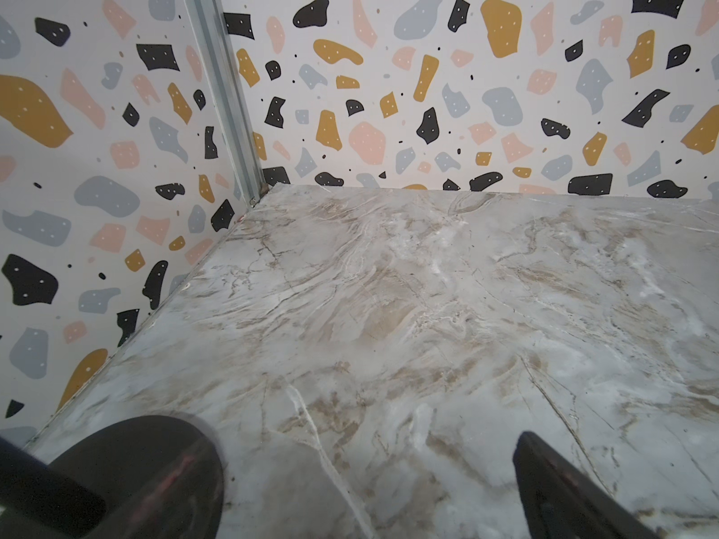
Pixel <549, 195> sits 42.8 centimeters from the camera.
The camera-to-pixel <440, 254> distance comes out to 33.8 centimeters.
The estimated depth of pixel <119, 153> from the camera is 32.2 centimeters.
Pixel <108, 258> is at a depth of 31.3 centimeters.
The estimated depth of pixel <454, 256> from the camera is 33.5 centimeters.
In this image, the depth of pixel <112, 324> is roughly 31.7 centimeters.
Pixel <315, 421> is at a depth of 20.2 centimeters.
